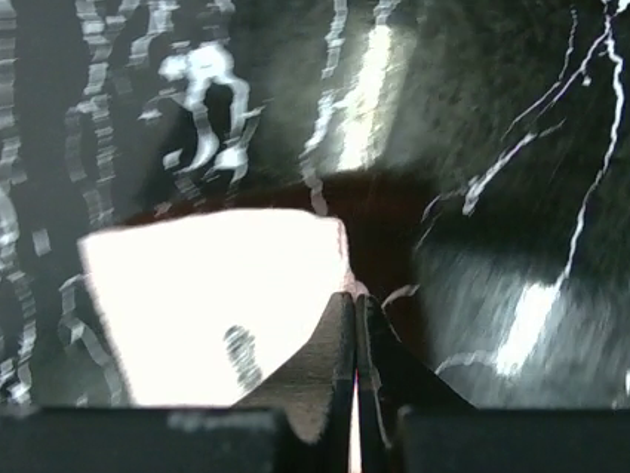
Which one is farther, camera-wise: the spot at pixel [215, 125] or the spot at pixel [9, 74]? the spot at pixel [9, 74]
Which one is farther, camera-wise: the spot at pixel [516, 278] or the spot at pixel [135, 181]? the spot at pixel [135, 181]
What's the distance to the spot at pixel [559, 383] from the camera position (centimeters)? 16.4 cm
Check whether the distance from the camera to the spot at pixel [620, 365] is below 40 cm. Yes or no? yes
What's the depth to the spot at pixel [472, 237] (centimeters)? 16.1 cm
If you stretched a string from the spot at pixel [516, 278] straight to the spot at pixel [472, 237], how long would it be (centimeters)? 1.7 cm
